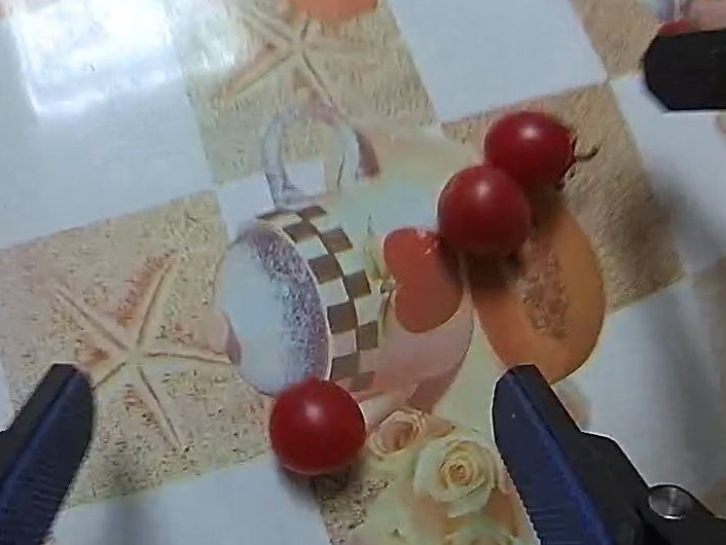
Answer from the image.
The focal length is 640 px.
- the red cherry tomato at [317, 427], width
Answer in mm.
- About 21 mm.
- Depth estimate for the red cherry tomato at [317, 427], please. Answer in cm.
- About 13.1 cm.
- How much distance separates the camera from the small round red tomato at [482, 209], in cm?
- About 14.6 cm.
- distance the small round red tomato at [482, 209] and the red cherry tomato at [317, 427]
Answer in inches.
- About 2.5 in.
